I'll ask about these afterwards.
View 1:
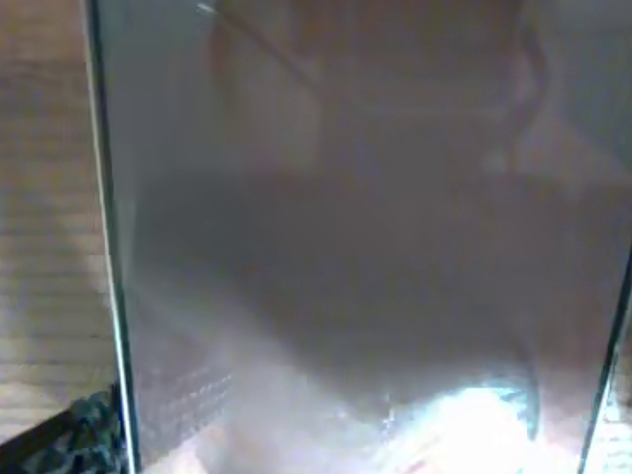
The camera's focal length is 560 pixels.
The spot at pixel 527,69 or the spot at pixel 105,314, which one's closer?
The spot at pixel 527,69
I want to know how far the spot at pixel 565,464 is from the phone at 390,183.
About 6.1 cm
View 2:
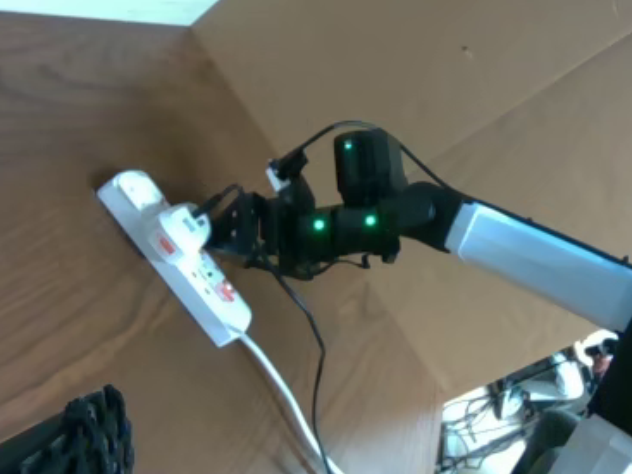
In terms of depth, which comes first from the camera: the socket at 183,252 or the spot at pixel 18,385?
The spot at pixel 18,385
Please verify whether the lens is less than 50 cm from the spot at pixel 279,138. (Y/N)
N
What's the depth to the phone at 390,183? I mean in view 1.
About 8.4 cm
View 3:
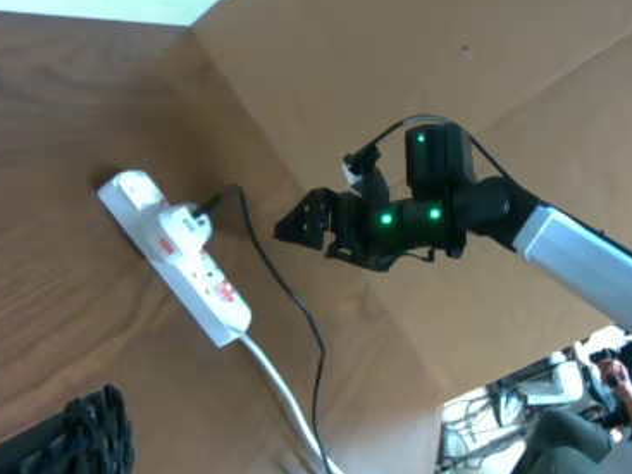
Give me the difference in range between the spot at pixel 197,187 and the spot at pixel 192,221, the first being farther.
About 16.0 cm
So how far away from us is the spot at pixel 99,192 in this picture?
About 59.6 cm
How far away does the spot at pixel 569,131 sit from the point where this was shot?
About 82.5 cm
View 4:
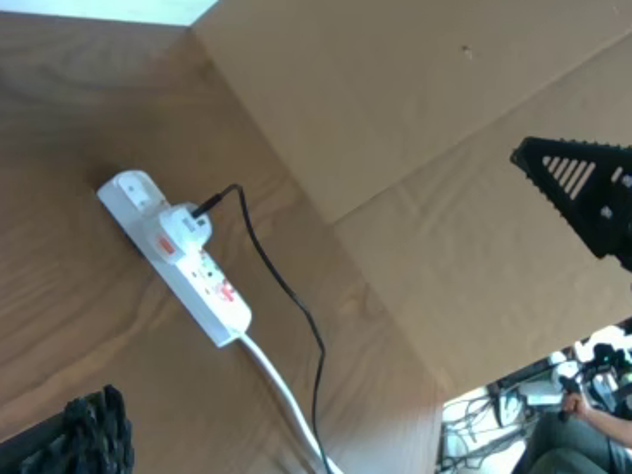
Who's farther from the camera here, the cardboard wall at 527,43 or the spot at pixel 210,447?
The cardboard wall at 527,43
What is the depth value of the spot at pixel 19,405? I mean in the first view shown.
About 10.7 cm
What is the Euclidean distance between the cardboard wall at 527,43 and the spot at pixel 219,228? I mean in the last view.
About 52.4 cm
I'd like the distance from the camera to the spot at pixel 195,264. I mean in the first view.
About 9.1 cm
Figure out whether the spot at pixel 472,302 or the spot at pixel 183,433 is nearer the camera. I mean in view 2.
The spot at pixel 183,433
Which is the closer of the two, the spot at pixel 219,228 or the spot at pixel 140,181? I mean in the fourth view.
The spot at pixel 140,181
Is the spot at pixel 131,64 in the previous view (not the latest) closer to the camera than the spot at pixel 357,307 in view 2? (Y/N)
Y
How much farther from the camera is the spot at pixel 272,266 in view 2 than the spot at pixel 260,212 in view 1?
55.0 cm
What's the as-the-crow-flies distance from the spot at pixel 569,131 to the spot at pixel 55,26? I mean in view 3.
About 70.8 cm
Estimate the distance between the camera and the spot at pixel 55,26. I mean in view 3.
About 68.7 cm
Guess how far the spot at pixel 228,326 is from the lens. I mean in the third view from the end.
About 60.7 cm
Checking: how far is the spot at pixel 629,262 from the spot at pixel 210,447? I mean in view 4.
About 40.4 cm
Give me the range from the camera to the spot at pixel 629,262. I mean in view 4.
About 31.6 cm
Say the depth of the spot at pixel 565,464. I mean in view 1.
About 9.5 cm
